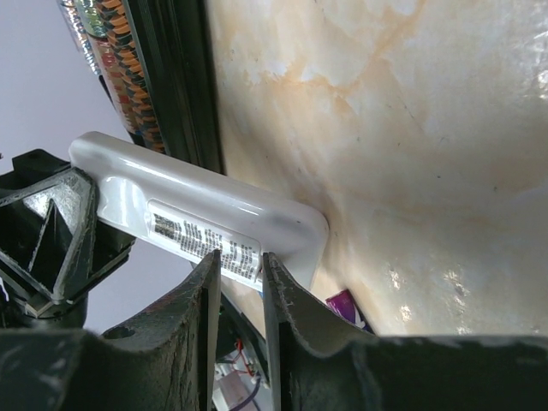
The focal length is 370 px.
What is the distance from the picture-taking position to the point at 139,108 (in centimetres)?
20.4

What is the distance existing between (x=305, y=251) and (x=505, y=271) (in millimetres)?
71

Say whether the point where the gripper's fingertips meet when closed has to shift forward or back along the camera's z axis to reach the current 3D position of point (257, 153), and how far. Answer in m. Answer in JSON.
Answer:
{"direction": "forward", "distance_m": 0.042}

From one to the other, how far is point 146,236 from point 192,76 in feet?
0.269

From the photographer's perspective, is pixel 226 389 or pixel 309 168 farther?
pixel 226 389

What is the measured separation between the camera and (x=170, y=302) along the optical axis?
91 mm

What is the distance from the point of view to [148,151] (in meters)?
0.169

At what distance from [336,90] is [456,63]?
0.135 feet

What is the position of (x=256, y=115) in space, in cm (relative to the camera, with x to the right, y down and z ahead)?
(-0.8, -4.1, 17.0)

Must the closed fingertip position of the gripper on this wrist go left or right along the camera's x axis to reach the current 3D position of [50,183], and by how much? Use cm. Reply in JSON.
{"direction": "left", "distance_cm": 9.7}

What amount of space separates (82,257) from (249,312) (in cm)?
26.2

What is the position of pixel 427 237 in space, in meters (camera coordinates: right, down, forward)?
(0.042, 0.009, 0.104)

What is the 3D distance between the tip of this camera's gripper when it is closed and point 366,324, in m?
0.062

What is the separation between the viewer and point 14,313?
10.37 inches

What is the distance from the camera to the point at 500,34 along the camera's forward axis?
66mm

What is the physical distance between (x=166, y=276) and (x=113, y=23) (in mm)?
696

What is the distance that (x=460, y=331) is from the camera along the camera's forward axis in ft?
0.357

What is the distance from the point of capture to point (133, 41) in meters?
0.168

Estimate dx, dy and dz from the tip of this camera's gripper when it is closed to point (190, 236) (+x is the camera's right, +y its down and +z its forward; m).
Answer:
(-0.024, -0.008, 0.013)

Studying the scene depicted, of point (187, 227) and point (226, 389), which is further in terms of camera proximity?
point (226, 389)

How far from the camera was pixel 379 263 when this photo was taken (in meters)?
0.131

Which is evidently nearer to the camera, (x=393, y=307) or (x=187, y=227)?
(x=393, y=307)

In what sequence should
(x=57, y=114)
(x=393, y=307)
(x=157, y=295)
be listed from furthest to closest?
(x=157, y=295) → (x=57, y=114) → (x=393, y=307)

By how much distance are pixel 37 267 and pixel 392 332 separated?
7.27 inches

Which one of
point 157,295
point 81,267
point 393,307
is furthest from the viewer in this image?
point 157,295

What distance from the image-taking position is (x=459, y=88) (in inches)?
3.02

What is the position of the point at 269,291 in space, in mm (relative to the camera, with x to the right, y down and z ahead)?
(-2, 27, 115)
